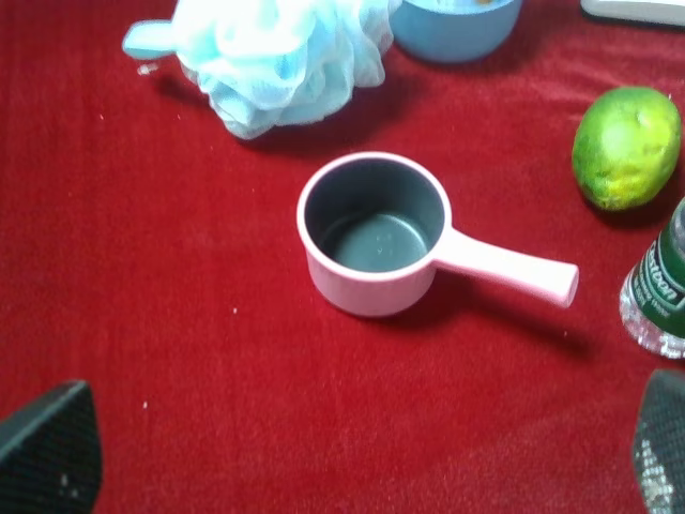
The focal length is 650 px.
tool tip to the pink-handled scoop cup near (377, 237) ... 30.1 cm.
